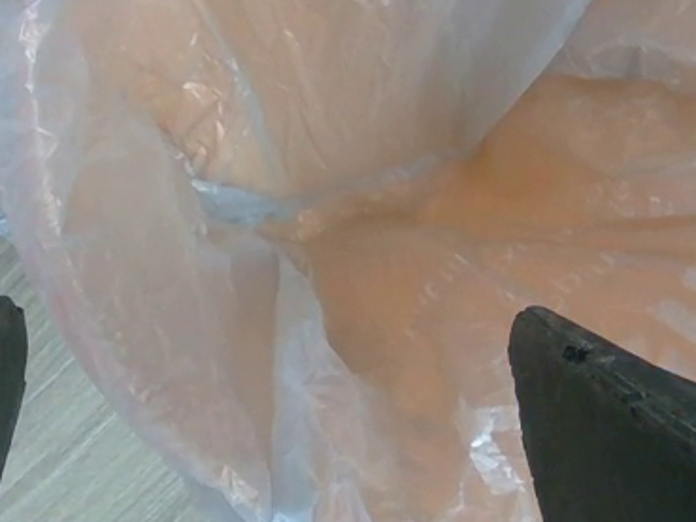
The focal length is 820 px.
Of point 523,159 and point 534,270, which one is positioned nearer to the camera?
point 534,270

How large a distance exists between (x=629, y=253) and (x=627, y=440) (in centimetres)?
21.3

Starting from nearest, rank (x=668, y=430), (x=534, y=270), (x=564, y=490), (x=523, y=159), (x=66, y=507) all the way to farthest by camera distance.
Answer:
(x=668, y=430)
(x=564, y=490)
(x=534, y=270)
(x=523, y=159)
(x=66, y=507)

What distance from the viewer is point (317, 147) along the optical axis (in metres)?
0.36

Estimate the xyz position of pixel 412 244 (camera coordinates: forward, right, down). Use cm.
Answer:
(35.6, 2.7, -0.8)

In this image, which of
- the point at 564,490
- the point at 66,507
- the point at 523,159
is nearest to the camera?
the point at 564,490

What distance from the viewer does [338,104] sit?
1.171 feet

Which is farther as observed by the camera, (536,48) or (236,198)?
(236,198)

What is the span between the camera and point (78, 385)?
1.314 feet

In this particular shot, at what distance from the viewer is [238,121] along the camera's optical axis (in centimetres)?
34.3

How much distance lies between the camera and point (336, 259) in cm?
35.4

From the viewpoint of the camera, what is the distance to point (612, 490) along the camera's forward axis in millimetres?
108

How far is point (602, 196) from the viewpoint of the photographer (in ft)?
1.06

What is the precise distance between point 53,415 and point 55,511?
0.05 meters

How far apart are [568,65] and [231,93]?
0.14 m

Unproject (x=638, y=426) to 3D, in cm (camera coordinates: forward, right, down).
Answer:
(10.0, 3.4, 1.9)

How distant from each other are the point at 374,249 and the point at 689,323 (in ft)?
0.43

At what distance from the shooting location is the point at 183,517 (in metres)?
0.43

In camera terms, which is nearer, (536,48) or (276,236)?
(536,48)

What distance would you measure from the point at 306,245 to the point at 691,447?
0.28m

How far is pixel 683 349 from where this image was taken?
27.0 cm

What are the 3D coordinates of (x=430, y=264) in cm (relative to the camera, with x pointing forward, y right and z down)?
(33.9, 3.3, 0.1)
